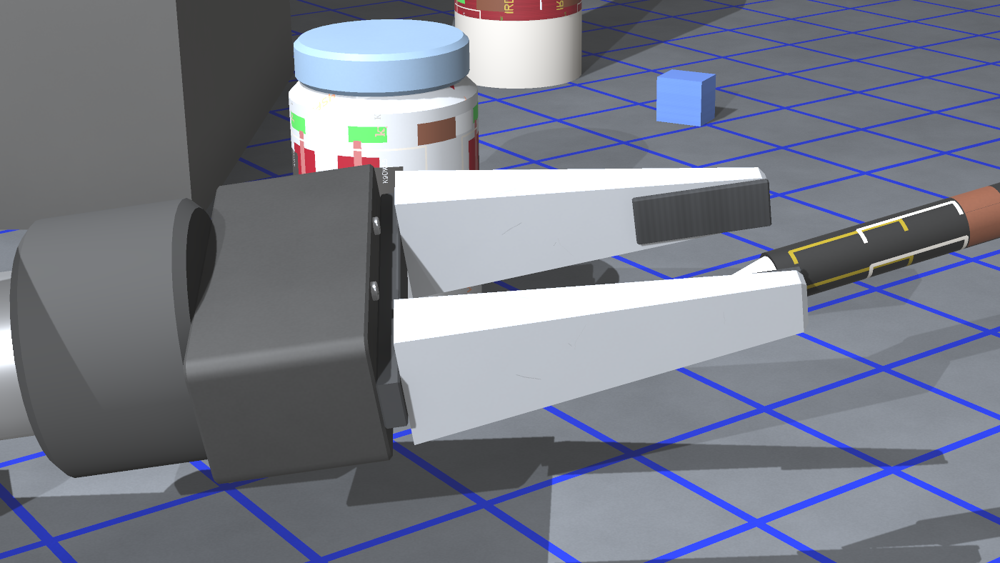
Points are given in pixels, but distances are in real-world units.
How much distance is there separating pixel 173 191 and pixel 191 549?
0.982ft

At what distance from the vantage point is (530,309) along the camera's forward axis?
0.433 meters

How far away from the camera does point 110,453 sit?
452 mm

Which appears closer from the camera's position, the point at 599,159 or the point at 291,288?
the point at 291,288

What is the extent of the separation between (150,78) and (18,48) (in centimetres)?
5.8

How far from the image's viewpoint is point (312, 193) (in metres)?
0.488

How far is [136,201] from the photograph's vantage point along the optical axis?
76.9cm

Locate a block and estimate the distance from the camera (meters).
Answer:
[686,97], 0.923 meters

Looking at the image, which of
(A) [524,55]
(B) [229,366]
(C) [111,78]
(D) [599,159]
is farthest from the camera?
(A) [524,55]

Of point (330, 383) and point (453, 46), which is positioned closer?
point (330, 383)

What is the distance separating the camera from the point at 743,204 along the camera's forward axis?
19.12 inches

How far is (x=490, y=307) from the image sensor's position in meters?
0.435

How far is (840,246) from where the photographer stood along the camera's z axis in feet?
1.479

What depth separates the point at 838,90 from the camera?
39.14 inches

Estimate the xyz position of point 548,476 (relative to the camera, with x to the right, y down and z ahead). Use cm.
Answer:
(1.5, 6.1, 53.8)

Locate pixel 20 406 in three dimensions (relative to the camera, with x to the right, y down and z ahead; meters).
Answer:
(-0.127, 0.033, 0.456)

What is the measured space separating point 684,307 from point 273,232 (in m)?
0.117

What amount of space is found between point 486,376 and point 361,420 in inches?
1.31
